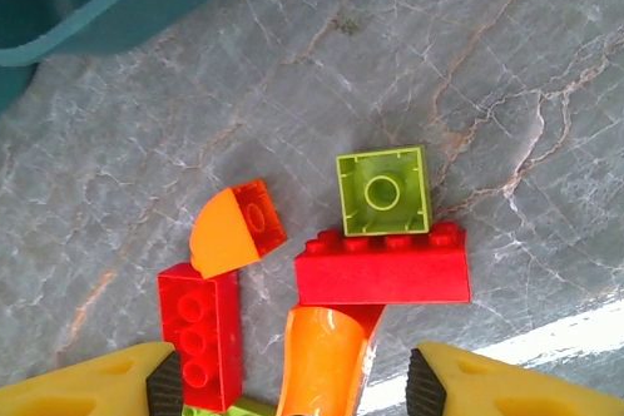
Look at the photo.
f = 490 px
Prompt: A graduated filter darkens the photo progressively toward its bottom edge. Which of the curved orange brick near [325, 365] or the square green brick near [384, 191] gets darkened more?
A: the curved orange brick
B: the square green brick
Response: A

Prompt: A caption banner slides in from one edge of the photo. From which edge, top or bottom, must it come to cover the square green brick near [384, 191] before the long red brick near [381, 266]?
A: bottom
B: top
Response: B

